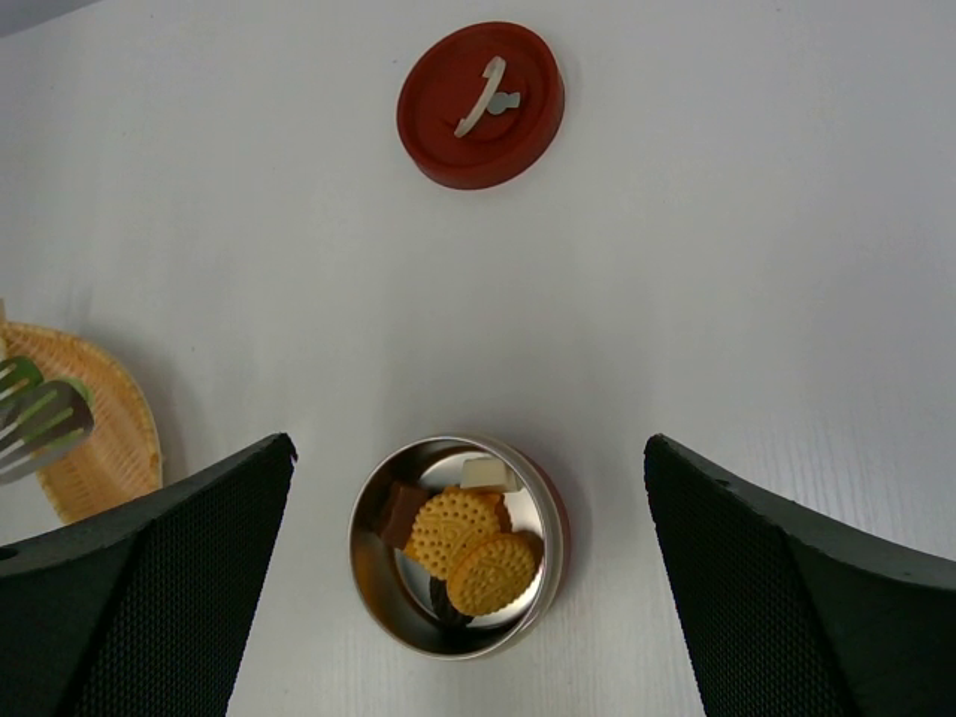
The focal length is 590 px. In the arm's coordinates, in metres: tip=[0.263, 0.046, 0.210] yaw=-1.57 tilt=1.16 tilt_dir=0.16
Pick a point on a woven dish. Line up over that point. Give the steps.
Woven dish: at (111, 469)
Where the gripper would land: (585, 485)
Error right in the image ≈ -0.359 m
Error up in the image ≈ 0.016 m
Image right, in the arm's axes = (cos(yaw), sin(yaw)) = (cos(-1.57), sin(-1.57)) = (0.001, -1.000)
Image up, in the arm's axes = (-sin(yaw), cos(yaw)) = (1.000, 0.001)
Move = error right * image right + error up * image up = -0.359 * (0.001, -1.000) + 0.016 * (1.000, 0.001) = (0.016, 0.359) m
Goal = tip + move = (0.263, 0.046) + (0.016, 0.359) = (0.279, 0.405) m
Distance to move = sqrt(0.016^2 + 0.359^2) = 0.359 m
Already lined up (within 0.02 m)? 0.359 >= 0.02, so no
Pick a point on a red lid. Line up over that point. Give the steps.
Red lid: at (442, 90)
Where the gripper would land: (585, 485)
Error right in the image ≈ -0.081 m
Error up in the image ≈ 0.264 m
Image right, in the arm's axes = (cos(yaw), sin(yaw)) = (cos(-1.57), sin(-1.57)) = (0.001, -1.000)
Image up, in the arm's axes = (-sin(yaw), cos(yaw)) = (1.000, 0.001)
Move = error right * image right + error up * image up = -0.081 * (0.001, -1.000) + 0.264 * (1.000, 0.001) = (0.264, 0.081) m
Goal = tip + move = (0.263, 0.046) + (0.264, 0.081) = (0.527, 0.127) m
Distance to move = sqrt(0.264^2 + 0.081^2) = 0.276 m
Already lined up (within 0.02 m)? 0.276 >= 0.02, so no
